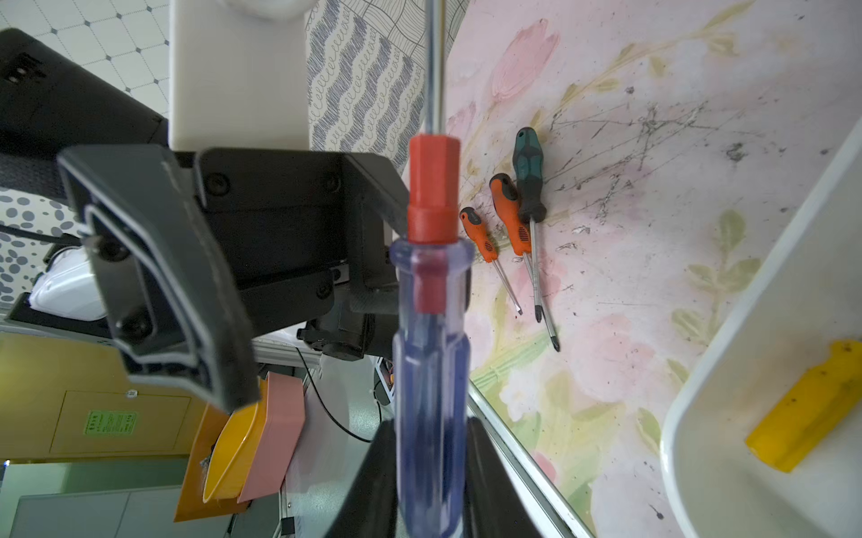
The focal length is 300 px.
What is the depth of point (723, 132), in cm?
21.7
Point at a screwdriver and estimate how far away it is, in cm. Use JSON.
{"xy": [474, 227], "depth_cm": 38.1}
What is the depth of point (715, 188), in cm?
21.3
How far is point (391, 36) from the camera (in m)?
0.61
